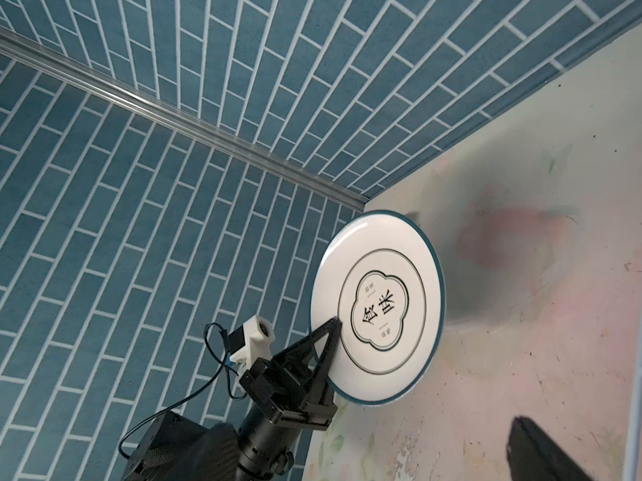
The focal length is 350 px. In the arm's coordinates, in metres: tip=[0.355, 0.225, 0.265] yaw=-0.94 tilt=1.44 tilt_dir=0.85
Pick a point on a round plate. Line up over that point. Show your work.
Round plate: pixel (377, 286)
Where the gripper would land: right of the image
Gap right in the image ≈ -0.143 m
Gap up in the image ≈ 0.203 m
Image right, in the arm's axes = (cos(yaw), sin(yaw)) = (cos(-0.94), sin(-0.94)) = (0.590, -0.808)
Image up, in the arm's axes = (-sin(yaw), cos(yaw)) = (0.808, 0.590)
Move = gap right × image right + gap up × image up = -0.143 × (0.590, -0.808) + 0.203 × (0.808, 0.590) = (0.080, 0.235) m
New position = tip + move = (0.355, 0.225) + (0.080, 0.235) = (0.435, 0.460) m
Length of the move = √(0.080² + 0.235²) = 0.248 m
Lined up before moving (within 0.02 m)? 0.248 ≥ 0.02, so no
